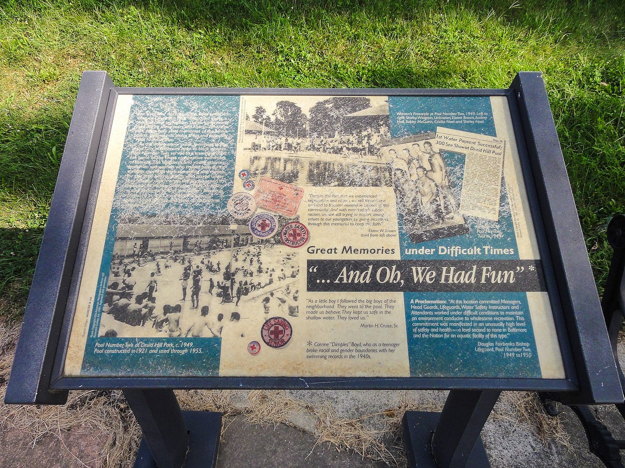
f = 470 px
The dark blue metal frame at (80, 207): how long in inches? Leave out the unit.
43.3
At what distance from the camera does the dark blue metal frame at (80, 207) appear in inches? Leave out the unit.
39.6
